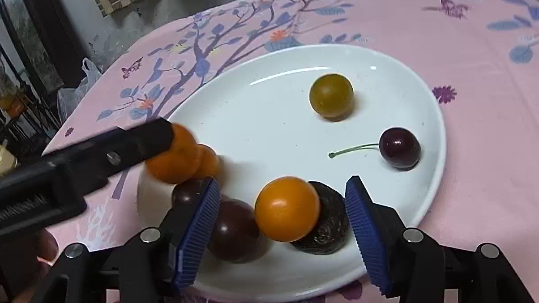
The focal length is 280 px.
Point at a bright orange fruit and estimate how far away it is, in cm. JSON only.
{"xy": [287, 206], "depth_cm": 13.6}
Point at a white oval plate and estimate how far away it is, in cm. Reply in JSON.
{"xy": [255, 115], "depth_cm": 28.0}
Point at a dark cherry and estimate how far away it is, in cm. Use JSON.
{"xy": [235, 238], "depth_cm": 14.8}
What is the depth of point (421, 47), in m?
0.281
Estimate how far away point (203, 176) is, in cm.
20.8
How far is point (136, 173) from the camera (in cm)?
27.6
